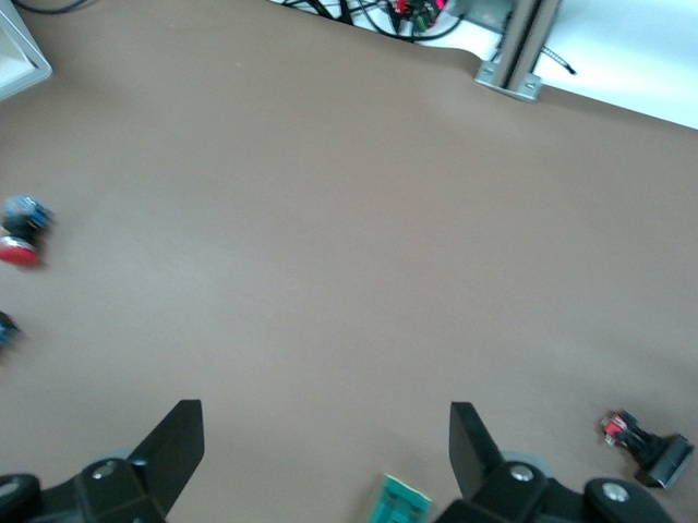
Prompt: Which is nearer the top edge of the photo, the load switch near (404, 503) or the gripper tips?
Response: the gripper tips

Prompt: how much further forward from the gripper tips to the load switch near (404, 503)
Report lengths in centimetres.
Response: 21.1 cm

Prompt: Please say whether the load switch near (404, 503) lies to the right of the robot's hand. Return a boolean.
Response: true

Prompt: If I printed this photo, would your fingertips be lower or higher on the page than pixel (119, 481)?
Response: higher

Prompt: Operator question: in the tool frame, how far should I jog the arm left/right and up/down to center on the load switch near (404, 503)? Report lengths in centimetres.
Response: 5.8 cm right, 17.8 cm down

